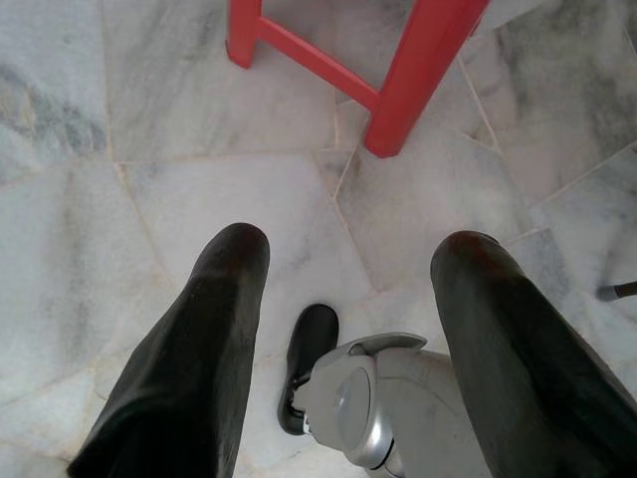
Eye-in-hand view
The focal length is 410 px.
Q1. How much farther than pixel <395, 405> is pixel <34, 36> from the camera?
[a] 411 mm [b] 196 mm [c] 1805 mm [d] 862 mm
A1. [a]

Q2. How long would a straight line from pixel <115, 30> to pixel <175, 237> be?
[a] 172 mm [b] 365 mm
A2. [b]

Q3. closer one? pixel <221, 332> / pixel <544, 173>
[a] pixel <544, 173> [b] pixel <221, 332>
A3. [b]

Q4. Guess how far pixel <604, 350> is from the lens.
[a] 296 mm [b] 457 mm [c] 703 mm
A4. [c]

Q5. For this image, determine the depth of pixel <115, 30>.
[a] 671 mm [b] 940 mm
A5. [a]

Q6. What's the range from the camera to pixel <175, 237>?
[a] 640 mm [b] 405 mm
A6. [a]

